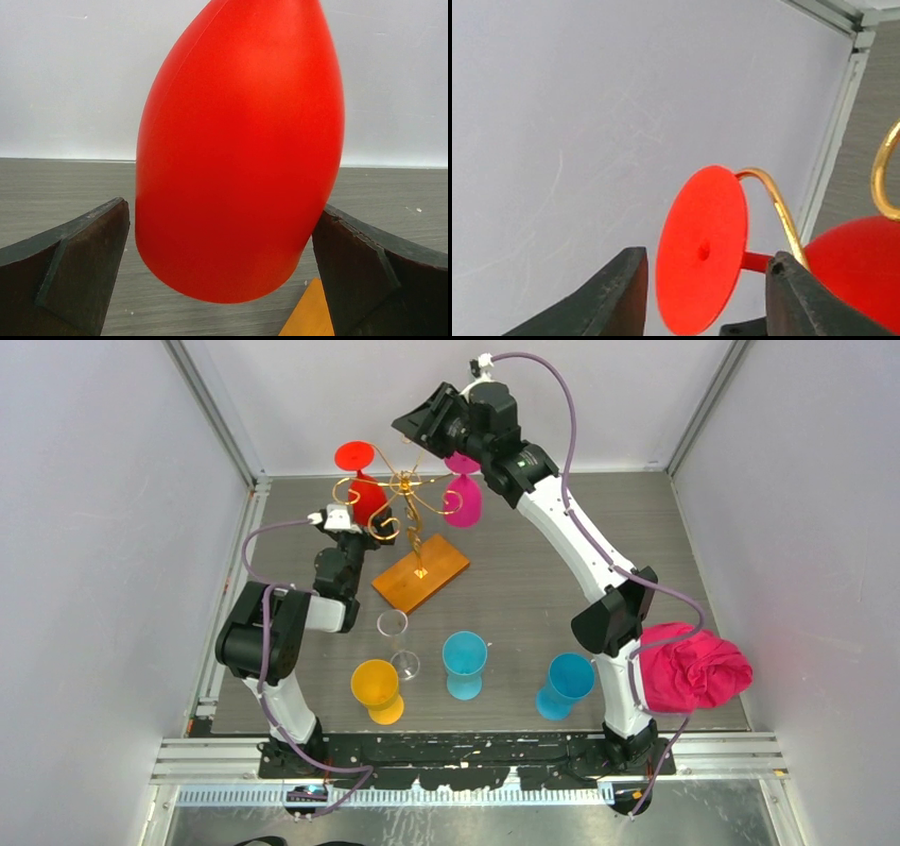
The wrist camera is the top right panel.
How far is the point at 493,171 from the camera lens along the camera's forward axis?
0.61 metres

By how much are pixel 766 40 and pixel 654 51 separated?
0.15 metres

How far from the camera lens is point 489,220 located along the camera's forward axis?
61.9 centimetres

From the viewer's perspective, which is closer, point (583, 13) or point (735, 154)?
point (583, 13)

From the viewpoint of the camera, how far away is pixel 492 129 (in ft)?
2.00

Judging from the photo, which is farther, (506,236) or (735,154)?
(735,154)

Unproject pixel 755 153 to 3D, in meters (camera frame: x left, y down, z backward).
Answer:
(-0.106, -0.019, -0.747)

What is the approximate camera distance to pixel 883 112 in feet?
2.10

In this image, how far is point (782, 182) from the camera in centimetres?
76.9

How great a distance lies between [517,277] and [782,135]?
378mm

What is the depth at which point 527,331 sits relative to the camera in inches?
3.59

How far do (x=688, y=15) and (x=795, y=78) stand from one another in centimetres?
17.3

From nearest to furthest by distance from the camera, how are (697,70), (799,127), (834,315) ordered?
(834,315)
(697,70)
(799,127)

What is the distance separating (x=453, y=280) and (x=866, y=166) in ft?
1.54

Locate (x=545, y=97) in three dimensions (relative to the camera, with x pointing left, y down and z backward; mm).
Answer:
(139, -74, -627)

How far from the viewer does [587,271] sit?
2.204ft

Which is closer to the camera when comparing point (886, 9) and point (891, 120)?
point (891, 120)

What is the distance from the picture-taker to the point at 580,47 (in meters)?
0.64

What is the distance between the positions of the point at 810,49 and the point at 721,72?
140 millimetres

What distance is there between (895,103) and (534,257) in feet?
1.44

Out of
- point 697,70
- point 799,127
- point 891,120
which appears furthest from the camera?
point 799,127

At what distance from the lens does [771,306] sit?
125mm

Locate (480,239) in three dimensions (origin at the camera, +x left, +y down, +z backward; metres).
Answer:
(0.207, 0.076, -0.618)
